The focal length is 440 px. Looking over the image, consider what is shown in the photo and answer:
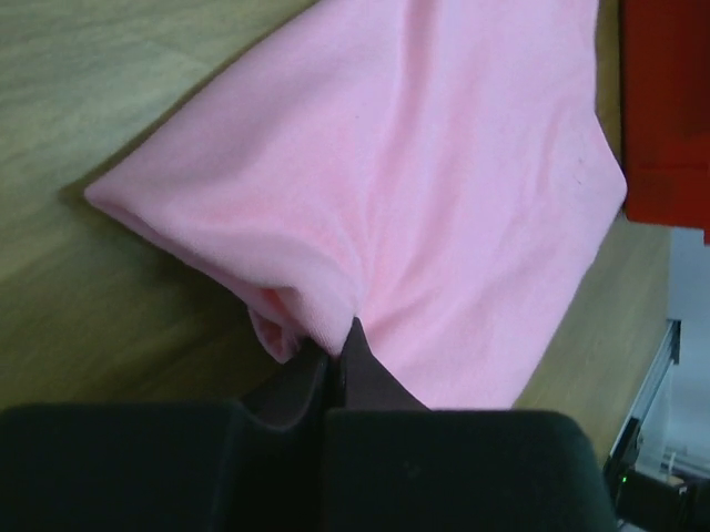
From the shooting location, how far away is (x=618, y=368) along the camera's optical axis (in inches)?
19.31

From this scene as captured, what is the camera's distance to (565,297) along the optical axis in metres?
0.256

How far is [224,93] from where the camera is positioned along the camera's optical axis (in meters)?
0.116

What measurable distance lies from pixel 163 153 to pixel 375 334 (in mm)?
91

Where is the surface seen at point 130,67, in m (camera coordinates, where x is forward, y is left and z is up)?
(0.104, 0.055, 0.049)

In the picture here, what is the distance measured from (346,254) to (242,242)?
0.035 m

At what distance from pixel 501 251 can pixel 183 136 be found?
0.158 meters

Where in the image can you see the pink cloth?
[444,187]

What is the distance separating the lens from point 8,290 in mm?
94

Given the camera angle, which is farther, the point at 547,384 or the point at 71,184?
the point at 547,384

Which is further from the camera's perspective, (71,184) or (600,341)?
(600,341)

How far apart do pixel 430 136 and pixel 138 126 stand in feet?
0.347

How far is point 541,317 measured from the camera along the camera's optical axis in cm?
23.6

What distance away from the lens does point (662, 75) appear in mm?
339

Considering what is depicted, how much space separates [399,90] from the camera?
0.516 feet

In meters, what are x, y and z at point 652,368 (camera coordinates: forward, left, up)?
(0.635, -0.436, -0.144)

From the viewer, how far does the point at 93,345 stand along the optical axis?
0.108 metres

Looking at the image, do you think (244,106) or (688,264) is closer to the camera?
(244,106)
